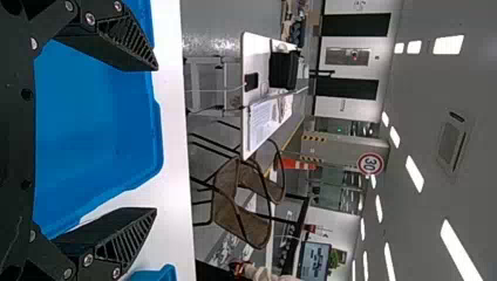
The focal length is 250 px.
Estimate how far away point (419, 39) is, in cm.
585.1
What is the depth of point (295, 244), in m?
1.791
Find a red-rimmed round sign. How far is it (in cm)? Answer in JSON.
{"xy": [369, 163], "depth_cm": 472.6}
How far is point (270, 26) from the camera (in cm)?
385.4
